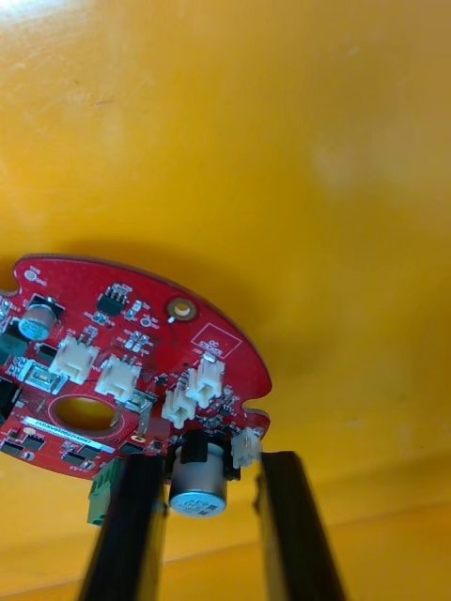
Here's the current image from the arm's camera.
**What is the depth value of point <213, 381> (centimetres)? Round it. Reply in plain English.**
Along the camera's viewing axis, point <213, 381> is 9 cm out.

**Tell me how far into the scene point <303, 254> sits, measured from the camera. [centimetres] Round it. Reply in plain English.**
In this image, the depth of point <303, 254> is roughly 9 cm.

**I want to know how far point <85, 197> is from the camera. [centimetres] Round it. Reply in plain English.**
The distance from the camera to point <85, 197> is 8 cm.

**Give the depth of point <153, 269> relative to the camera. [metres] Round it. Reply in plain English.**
In this image, the depth of point <153, 269> is roughly 0.09 m.

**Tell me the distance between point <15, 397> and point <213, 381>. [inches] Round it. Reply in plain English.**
The straight-line distance between point <15, 397> and point <213, 381> is 2 in.

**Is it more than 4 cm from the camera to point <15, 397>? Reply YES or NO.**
YES

